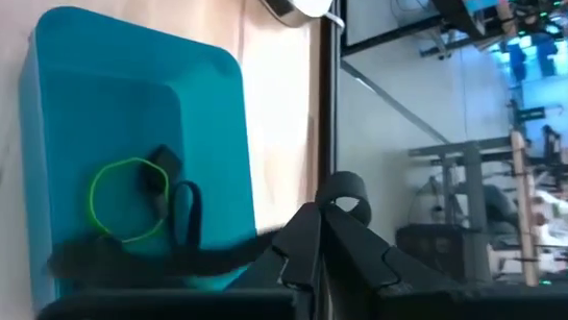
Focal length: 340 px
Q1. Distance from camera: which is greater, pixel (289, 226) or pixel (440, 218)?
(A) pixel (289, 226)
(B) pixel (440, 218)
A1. B

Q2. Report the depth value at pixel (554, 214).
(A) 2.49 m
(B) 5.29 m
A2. A

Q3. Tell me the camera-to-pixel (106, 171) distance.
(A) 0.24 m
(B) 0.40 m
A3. A

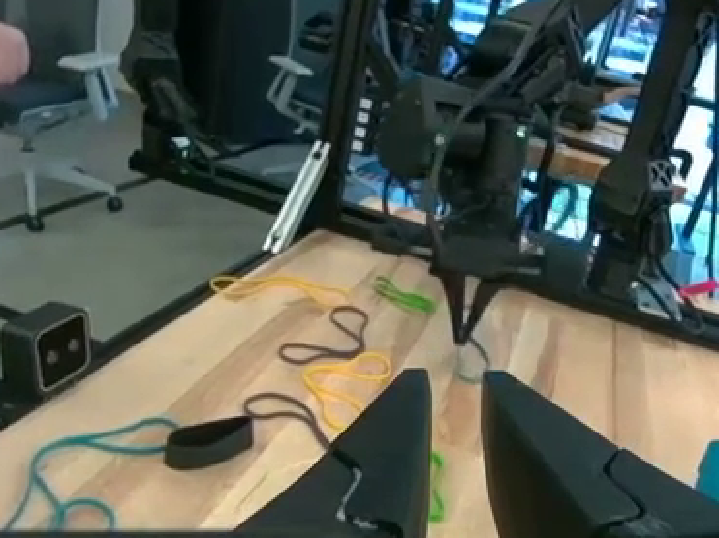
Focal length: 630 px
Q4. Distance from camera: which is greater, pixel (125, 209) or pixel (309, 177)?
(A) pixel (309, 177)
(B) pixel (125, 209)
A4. B

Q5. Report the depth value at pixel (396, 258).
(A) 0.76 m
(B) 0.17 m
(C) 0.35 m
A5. A

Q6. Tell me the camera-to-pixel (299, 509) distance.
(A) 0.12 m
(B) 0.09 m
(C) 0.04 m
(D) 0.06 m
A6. D

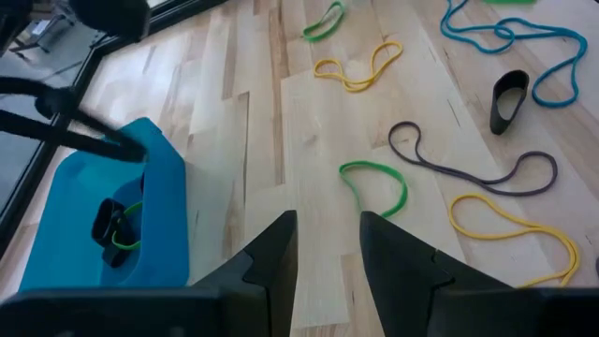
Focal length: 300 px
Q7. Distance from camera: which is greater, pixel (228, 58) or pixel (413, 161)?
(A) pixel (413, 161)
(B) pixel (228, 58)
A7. B

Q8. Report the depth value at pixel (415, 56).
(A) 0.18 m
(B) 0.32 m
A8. B

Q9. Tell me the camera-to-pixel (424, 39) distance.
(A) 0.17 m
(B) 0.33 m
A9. B

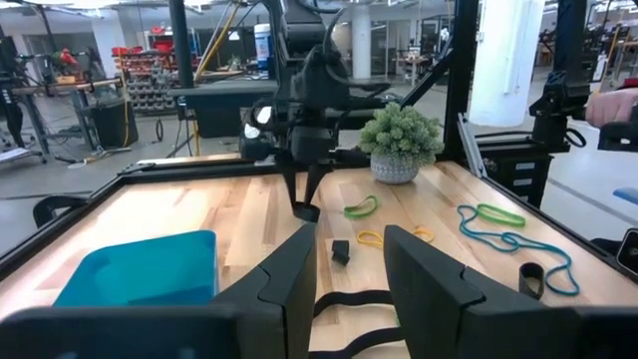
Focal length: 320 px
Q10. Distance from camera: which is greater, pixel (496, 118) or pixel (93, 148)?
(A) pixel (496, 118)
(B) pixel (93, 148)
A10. B

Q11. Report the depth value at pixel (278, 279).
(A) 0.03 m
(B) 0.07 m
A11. B

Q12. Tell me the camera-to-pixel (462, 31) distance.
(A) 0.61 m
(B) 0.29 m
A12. A

